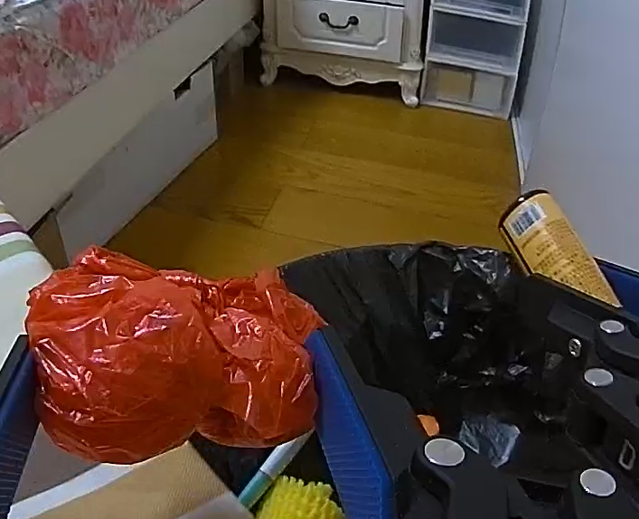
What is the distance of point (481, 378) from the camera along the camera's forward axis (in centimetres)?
37.3

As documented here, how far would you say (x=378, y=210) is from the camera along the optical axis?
135.0 cm

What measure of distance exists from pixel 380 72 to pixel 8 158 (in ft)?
4.156

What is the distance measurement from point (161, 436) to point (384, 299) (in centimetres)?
28.1

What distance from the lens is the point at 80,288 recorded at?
10.6 centimetres

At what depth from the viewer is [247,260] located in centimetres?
117.9

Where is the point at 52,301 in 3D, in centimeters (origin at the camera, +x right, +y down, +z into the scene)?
(-5.3, 0.9, 10.2)

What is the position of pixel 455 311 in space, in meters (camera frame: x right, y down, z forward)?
(0.093, 0.035, 0.367)

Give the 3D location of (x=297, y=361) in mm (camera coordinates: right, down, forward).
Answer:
(-4, 20, 108)

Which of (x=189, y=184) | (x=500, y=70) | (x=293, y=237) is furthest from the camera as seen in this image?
(x=500, y=70)

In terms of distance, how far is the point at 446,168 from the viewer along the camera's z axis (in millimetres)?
1510

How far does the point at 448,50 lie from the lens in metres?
1.667

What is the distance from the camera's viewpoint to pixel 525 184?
1.412 meters

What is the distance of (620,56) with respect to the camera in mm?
736

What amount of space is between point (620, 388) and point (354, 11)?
1674 mm

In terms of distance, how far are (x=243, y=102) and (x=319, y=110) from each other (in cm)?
24.6

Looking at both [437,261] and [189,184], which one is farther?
[189,184]

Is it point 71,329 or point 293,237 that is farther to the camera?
point 293,237

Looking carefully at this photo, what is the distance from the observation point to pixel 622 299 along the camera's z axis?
0.542ft

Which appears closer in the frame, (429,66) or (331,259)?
(331,259)

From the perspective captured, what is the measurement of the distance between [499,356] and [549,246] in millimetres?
212

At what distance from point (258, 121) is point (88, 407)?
63.15 inches

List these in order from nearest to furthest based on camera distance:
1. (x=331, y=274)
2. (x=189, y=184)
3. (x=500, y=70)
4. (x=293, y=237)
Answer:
(x=331, y=274), (x=293, y=237), (x=189, y=184), (x=500, y=70)
